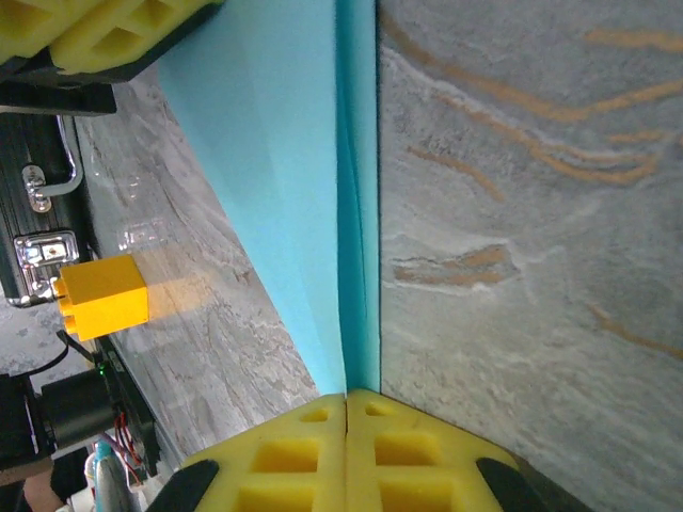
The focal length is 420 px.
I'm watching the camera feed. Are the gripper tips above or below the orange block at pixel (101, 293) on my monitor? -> below
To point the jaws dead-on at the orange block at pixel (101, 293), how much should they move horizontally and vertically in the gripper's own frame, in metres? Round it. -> 0.14 metres left; 0.05 metres down
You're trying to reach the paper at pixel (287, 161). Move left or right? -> left
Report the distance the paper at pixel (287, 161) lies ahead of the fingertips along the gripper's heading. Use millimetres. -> roughly 23 millimetres
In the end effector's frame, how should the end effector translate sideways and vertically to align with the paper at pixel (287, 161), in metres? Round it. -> 0.01 metres left; 0.05 metres up
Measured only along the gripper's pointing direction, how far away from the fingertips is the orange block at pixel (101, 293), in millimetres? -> roughly 132 millimetres
